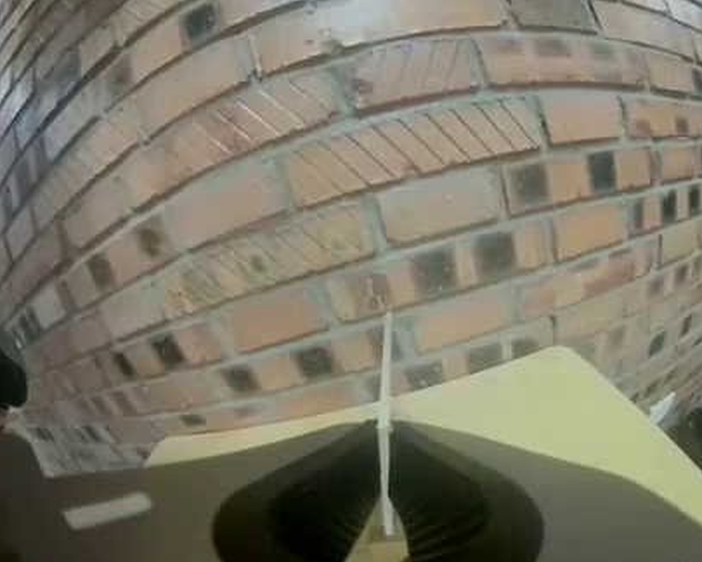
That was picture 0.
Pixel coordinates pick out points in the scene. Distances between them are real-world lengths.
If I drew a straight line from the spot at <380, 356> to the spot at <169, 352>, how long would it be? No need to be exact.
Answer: I get 0.26 m.
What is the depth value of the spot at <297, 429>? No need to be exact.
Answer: 0.30 m.
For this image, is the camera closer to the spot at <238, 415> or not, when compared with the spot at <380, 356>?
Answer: no
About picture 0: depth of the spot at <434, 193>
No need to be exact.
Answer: It's roughly 0.22 m from the lens.
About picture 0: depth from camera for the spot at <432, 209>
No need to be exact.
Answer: About 0.23 m.
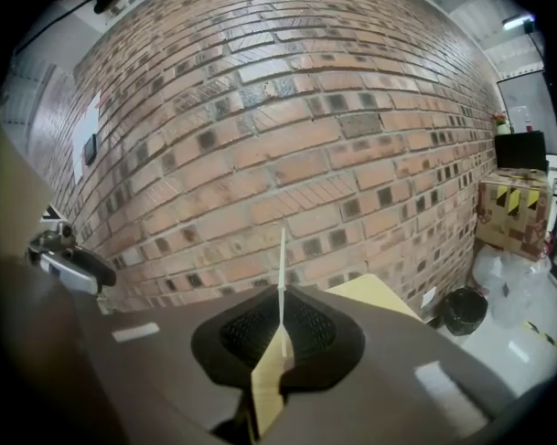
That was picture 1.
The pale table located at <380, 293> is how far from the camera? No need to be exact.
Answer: Estimated at 0.26 m.
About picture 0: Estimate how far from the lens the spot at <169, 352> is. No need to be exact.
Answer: It's roughly 0.29 m from the lens.
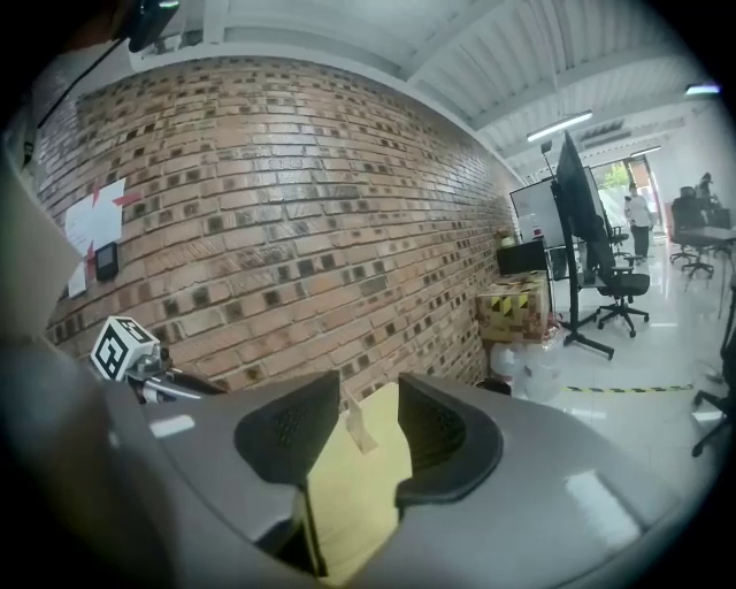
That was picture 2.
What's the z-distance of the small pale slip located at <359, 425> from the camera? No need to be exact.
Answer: 0.36 m or so.
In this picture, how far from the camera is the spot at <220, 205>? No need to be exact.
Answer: Approximately 0.38 m.
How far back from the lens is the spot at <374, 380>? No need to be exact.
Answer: 0.60 m.
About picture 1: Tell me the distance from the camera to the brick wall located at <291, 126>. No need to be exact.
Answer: It's roughly 0.25 m from the lens.
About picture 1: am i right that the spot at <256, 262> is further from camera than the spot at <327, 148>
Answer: yes
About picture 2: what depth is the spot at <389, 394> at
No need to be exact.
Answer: It's 0.56 m away.
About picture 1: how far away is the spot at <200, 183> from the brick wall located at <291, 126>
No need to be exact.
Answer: Looks like 0.23 m.
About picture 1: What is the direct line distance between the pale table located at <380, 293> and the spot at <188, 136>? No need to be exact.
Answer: 0.56 m
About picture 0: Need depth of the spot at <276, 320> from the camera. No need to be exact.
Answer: 0.27 m, roughly.
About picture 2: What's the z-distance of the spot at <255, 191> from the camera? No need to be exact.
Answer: Roughly 0.44 m from the viewpoint.
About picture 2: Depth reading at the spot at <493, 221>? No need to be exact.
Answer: It's roughly 1.41 m from the lens.
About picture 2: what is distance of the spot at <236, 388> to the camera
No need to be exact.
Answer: The camera is 0.37 m from the spot at <236, 388>.
